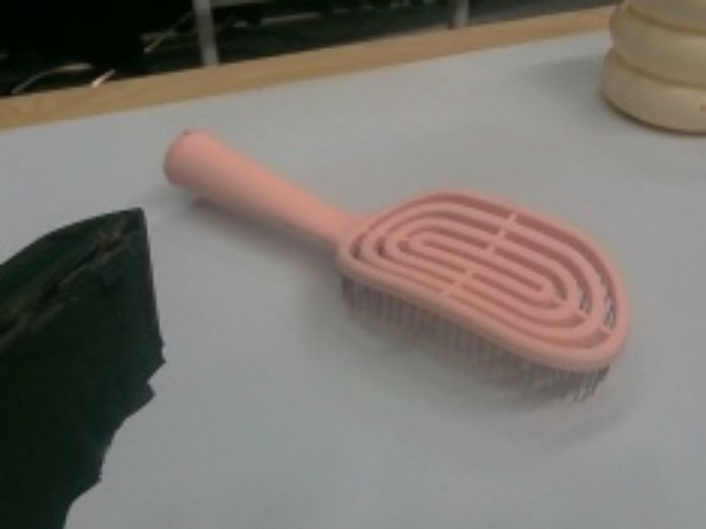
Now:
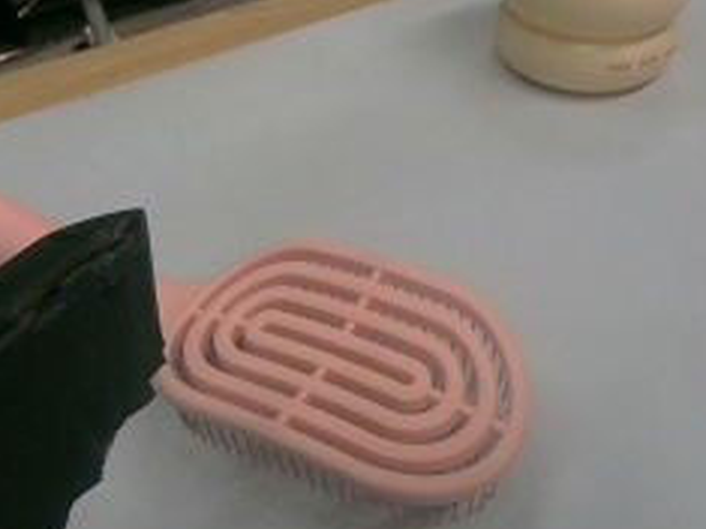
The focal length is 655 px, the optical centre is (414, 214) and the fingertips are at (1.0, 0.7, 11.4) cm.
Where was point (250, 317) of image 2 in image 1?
[411, 235]
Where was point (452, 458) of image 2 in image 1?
[572, 341]
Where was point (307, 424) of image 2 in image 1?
[464, 299]
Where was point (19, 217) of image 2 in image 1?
[229, 153]
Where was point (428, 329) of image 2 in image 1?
[551, 256]
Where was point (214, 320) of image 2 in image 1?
[382, 236]
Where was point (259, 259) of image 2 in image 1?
[419, 199]
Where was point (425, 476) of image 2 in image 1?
[552, 346]
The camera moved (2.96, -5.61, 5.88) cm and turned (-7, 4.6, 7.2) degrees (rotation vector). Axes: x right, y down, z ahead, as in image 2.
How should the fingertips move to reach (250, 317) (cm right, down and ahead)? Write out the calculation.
In image 1: (411, 235)
Lens distortion: small
Corrected for the turn = (411, 235) rotated by (7, -4.6, -7.2) degrees = (356, 158)
Shift in y = 158 − 317 = -159 px
Pixels from centre = 158 − 214 = -56 px
Depth = (focal length × move down − pixels from centre × move ahead) ÷ shift = (655 × (-5.61) − (-56) × 5.88) ÷ (-159) = (-3674.55 − (-329.28)) ÷ (-159) = -3345.27 ÷ (-159) = 21.0 cm
Right of the camera = (x − centre x) × depth ÷ focal length = (250 − 414) × 21.0 ÷ 655 = -5.3 cm
Down from the camera = (y − centre y) × depth ÷ focal length = (317 − 214) × 21.0 ÷ 655 = 3.3 cm
From the fingertips = (right, down, depth) − fingertips = (-5.3, 3.3, 21.0) − (1.0, 0.7, 11.4) = (-6.3, 2.6, 9.6) cm
If I closed now, would that point be between the fingertips? no
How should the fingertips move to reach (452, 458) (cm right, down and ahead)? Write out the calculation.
In image 1: (572, 341)
Lens distortion: small
Corrected for the turn = (572, 341) rotated by (7, -4.6, -7.2) degrees = (525, 241)
Shift in y = 241 − 458 = -217 px
Pixels from centre = 241 − 214 = 27 px
Depth = (focal length × move down − pixels from centre × move ahead) ÷ shift = (655 × (-5.61) − 27 × 5.88) ÷ (-217) = (-3674.55 − 158.76) ÷ (-217) = -3833.31 ÷ (-217) = 17.7 cm
Right of the camera = (x − centre x) × depth ÷ focal length = (452 − 414) × 17.7 ÷ 655 = 1.0 cm
Down from the camera = (y − centre y) × depth ÷ focal length = (458 − 214) × 17.7 ÷ 655 = 6.6 cm
From the fingertips = (right, down, depth) − fingertips = (1.0, 6.6, 17.7) − (1.0, 0.7, 11.4) = (0.0, 5.9, 6.3) cm
If I closed now, would that point be between the fingertips? no
